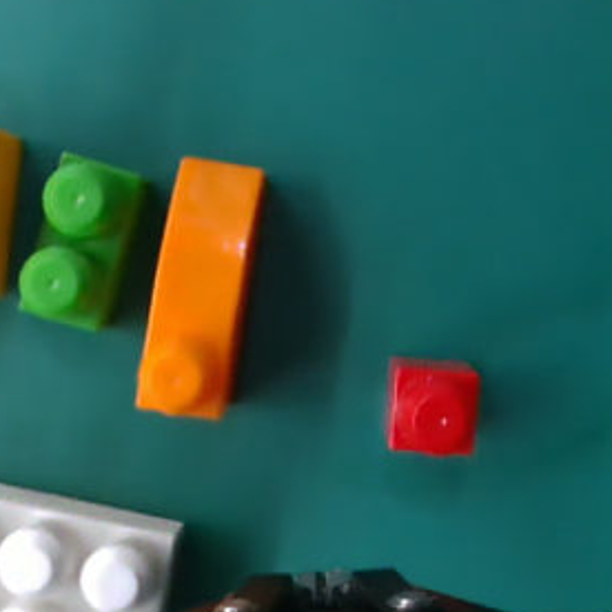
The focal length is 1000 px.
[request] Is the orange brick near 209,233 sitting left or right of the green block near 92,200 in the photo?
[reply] Right
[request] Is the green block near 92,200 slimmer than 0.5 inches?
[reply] No
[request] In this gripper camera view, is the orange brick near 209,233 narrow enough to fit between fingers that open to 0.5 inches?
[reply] No
